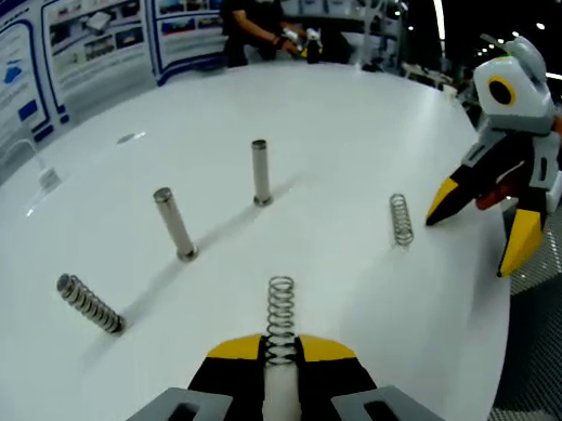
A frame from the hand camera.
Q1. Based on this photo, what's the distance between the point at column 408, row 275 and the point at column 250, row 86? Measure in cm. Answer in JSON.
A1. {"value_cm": 64.7}

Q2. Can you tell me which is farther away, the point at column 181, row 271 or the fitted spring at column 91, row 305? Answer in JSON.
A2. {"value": "point at column 181, row 271"}

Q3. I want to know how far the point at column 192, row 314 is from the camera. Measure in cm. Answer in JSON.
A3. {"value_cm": 12.4}

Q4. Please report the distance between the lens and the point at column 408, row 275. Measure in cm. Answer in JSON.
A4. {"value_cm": 14.4}

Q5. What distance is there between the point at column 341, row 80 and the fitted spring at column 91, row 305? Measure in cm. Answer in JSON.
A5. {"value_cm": 88.6}

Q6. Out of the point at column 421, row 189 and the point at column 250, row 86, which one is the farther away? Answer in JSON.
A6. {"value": "point at column 250, row 86"}

